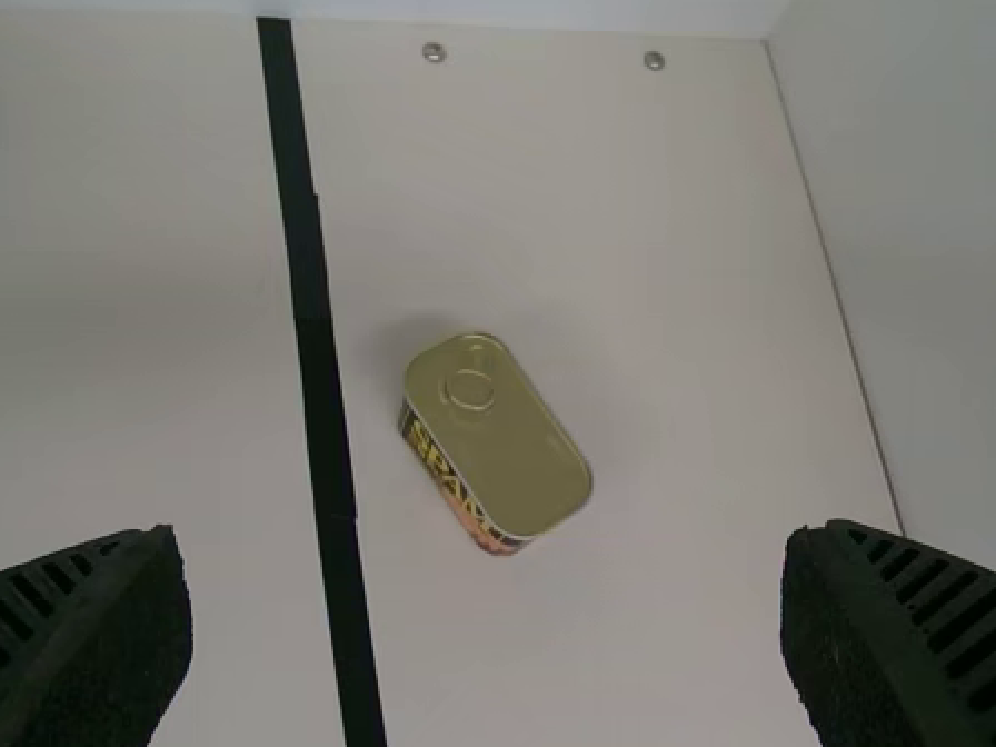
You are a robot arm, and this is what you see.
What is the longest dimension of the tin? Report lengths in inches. Approximately 4.0 inches.
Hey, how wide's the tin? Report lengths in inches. Approximately 2.5 inches.
